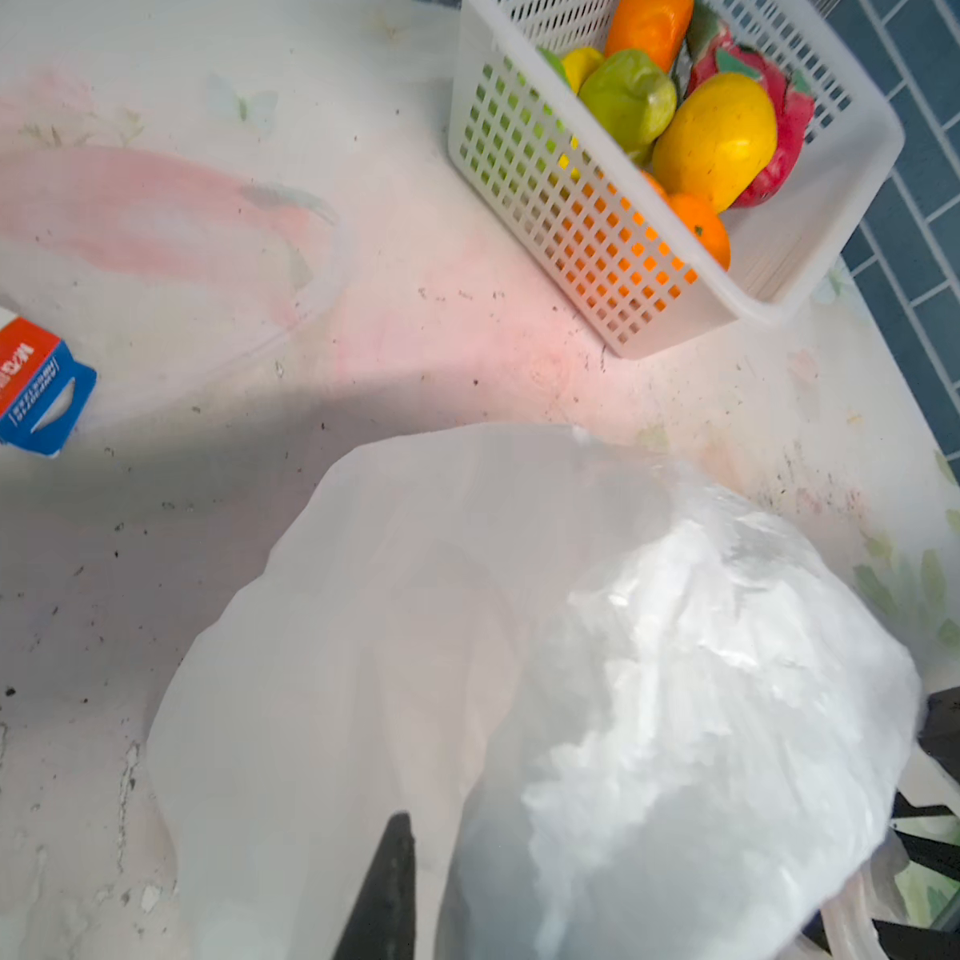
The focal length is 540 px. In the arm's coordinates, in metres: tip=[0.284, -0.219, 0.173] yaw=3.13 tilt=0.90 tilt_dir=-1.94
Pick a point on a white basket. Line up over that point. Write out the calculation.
White basket: at (534, 151)
Spot straight below the gripper: (295, 766)
Error right in the image ≈ 0.098 m
Error up in the image ≈ 0.314 m
Image right, in the arm's axes = (cos(yaw), sin(yaw)) = (cos(3.13), sin(3.13)) = (-1.000, 0.012)
Image up, in the arm's axes = (-sin(yaw), cos(yaw)) = (-0.012, -1.000)
Move = error right × image right + error up × image up = 0.098 × (-1.000, 0.012) + 0.314 × (-0.012, -1.000) = (-0.102, -0.313) m
Goal = tip + move = (0.284, -0.219) + (-0.102, -0.313) = (0.182, -0.532) m
Length of the move = √((-0.102)² + (-0.313)²) = 0.329 m
Lined up to begin with (within 0.02 m)? 0.329 ≥ 0.02, so no
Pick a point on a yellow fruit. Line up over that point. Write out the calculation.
Yellow fruit: at (715, 145)
Spot straight below the gripper: (295, 766)
Error right in the image ≈ 0.221 m
Error up in the image ≈ 0.348 m
Image right, in the arm's axes = (cos(yaw), sin(yaw)) = (cos(3.13), sin(3.13)) = (-1.000, 0.012)
Image up, in the arm's axes = (-sin(yaw), cos(yaw)) = (-0.012, -1.000)
Move = error right × image right + error up × image up = 0.221 × (-1.000, 0.012) + 0.348 × (-0.012, -1.000) = (-0.225, -0.345) m
Goal = tip + move = (0.284, -0.219) + (-0.225, -0.345) = (0.059, -0.564) m
Length of the move = √((-0.225)² + (-0.345)²) = 0.412 m
Lined up to begin with (within 0.02 m)? 0.412 ≥ 0.02, so no
